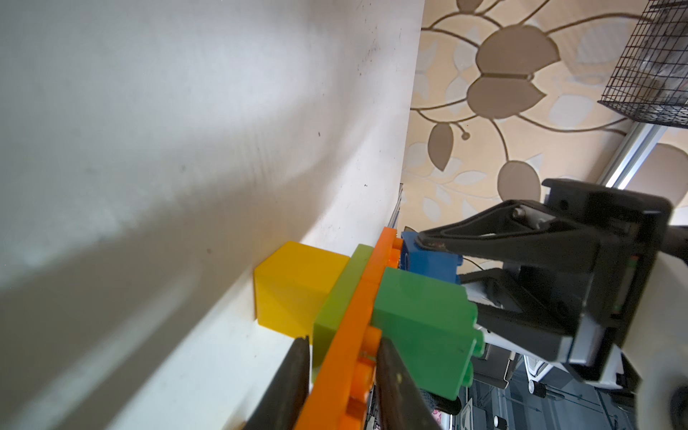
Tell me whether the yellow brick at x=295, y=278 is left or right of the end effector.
Left
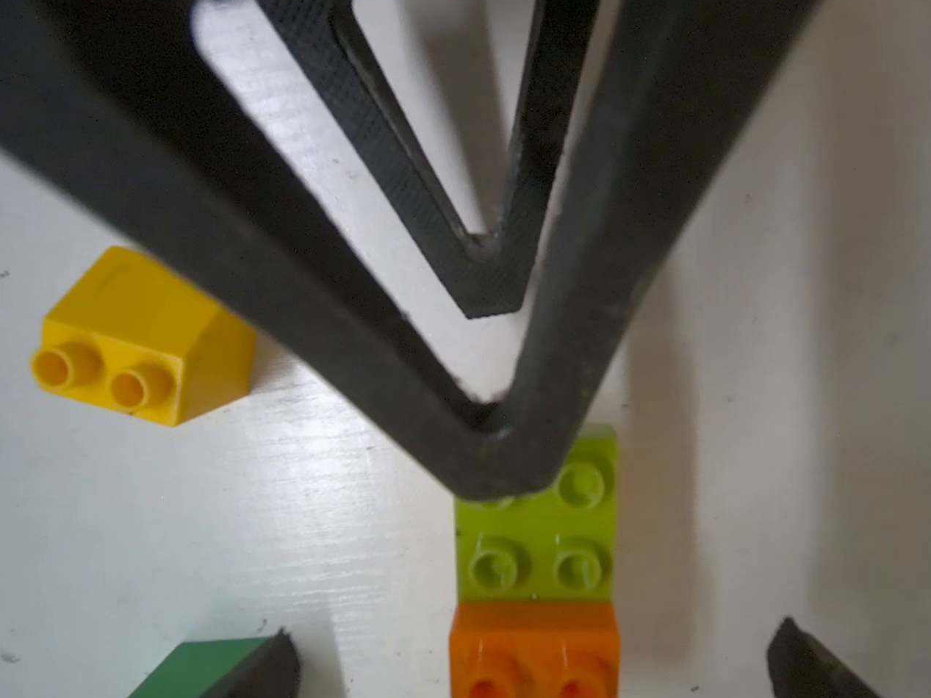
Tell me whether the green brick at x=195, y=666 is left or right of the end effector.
Left
